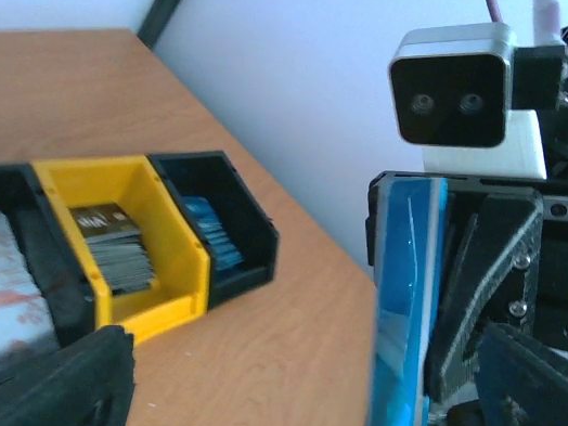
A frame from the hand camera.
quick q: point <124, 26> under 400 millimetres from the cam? No
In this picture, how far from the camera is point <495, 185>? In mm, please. It's 179 millimetres away.
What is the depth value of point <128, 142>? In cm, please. Depth: 58.2 centimetres.
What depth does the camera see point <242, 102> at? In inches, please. About 31.0 inches from the camera.
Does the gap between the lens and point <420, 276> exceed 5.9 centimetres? Yes
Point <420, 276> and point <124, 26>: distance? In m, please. roughly 0.811 metres
